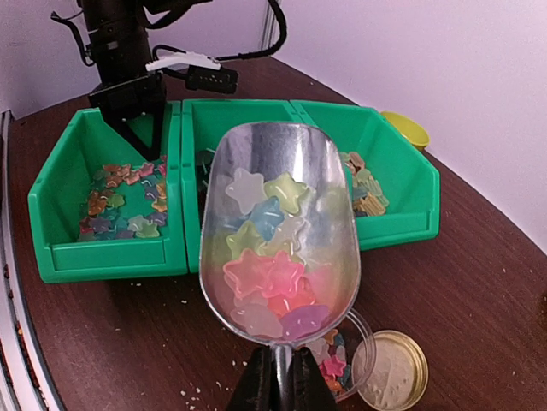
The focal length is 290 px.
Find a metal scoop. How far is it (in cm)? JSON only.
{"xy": [272, 150], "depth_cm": 13.3}
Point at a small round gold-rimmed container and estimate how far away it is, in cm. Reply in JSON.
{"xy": [402, 360], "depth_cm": 24.8}
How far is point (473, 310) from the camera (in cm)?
30.2
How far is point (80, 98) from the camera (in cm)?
48.1
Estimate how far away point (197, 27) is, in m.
0.632
